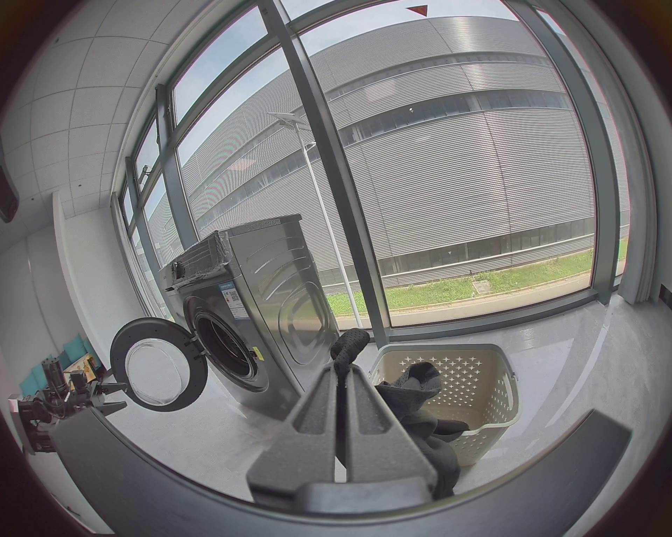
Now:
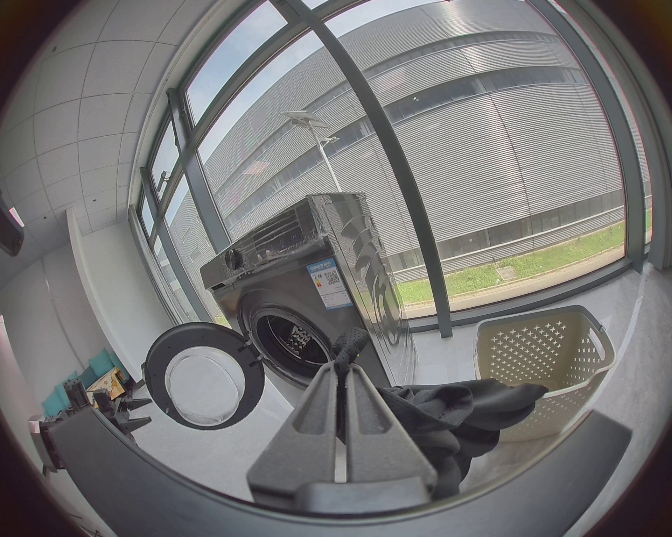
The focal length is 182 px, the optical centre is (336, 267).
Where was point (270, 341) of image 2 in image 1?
[211, 339]
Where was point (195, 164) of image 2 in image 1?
[174, 163]
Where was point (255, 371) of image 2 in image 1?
[198, 364]
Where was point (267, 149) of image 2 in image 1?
[234, 159]
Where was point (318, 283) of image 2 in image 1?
[227, 298]
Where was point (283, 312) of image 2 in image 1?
[212, 316]
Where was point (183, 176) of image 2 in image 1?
[161, 174]
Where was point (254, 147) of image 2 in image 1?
[224, 155]
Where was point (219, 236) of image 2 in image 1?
[188, 235]
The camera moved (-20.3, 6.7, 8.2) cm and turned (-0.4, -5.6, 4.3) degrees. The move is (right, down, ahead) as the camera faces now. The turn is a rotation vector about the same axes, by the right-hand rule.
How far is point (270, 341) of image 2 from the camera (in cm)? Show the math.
Match in image 1: (211, 339)
Lens distortion: too large to triangulate
Depth by eye ≈ 66.2 cm
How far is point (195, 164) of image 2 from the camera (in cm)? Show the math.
Match in image 1: (174, 163)
Lens distortion: too large to triangulate
Depth by eye ≈ 129.0 cm
